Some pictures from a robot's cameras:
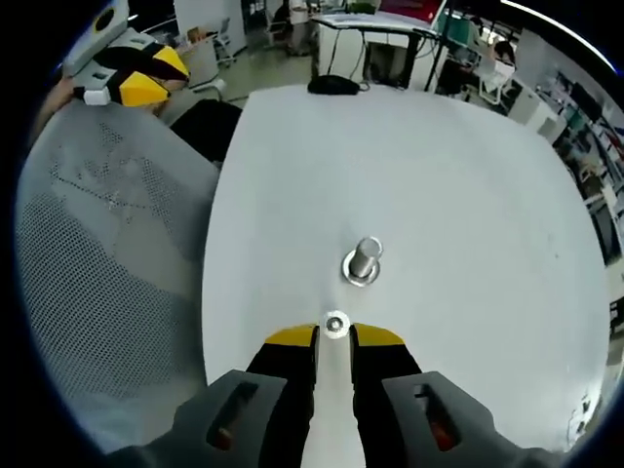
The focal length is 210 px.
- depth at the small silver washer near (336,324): 13.7 cm
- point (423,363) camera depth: 16.5 cm
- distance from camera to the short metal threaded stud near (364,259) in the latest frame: 14.9 cm
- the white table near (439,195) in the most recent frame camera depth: 25.5 cm
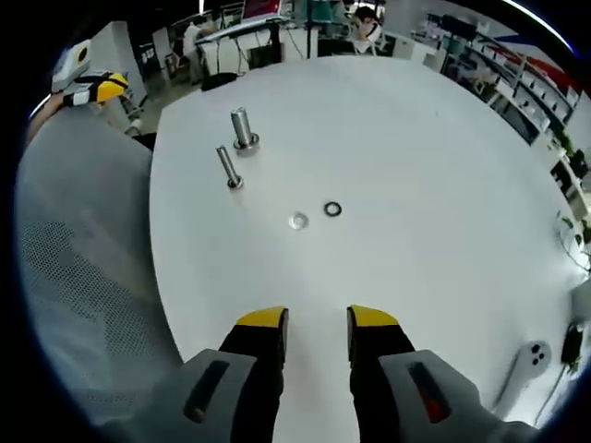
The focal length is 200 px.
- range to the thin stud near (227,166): 19.3 cm
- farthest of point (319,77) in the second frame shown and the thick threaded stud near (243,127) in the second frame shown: point (319,77) in the second frame shown
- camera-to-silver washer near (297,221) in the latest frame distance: 19.8 cm
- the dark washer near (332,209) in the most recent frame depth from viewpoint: 20.4 cm
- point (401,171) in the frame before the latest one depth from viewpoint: 27.1 cm
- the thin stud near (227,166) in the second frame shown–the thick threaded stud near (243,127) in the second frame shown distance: 6.1 cm
